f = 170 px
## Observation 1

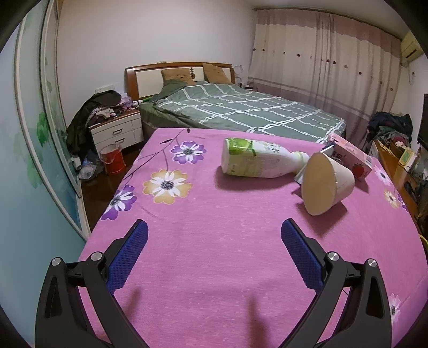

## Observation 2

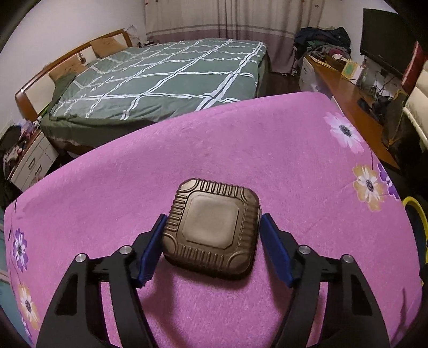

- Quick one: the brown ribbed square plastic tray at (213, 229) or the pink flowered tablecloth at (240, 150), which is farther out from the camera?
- The pink flowered tablecloth is the farther one.
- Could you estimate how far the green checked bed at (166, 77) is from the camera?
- About 0.72m.
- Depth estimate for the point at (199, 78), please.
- It's about 0.66m away.
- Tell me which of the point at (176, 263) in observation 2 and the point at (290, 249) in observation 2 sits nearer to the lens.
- Should be the point at (290, 249) in observation 2.
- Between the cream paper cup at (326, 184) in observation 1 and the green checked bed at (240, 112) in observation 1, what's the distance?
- I'd say 1.17m.
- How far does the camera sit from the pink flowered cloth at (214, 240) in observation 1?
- Around 0.17m.
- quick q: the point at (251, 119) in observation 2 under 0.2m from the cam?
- Yes.
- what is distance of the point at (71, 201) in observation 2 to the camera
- It's roughly 0.12m from the lens.
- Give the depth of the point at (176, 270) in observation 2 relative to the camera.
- Looks like 0.10m.
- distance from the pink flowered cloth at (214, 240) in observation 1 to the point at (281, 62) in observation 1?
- Roughly 3.36m.
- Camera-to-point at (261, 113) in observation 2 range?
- Estimated at 0.17m.
